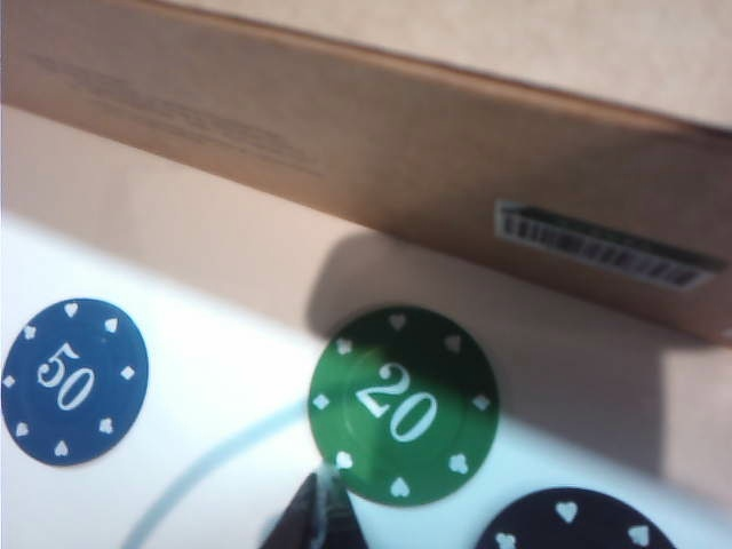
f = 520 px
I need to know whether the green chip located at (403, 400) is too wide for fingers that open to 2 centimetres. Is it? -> Yep.
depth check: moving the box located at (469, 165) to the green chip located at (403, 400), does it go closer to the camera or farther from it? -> Farther.
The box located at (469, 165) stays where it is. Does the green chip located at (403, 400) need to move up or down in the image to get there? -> Up.
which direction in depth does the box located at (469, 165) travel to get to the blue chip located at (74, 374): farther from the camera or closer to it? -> Farther.
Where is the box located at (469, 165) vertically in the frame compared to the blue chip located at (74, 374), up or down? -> Up.
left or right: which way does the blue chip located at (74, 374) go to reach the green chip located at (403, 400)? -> Right.
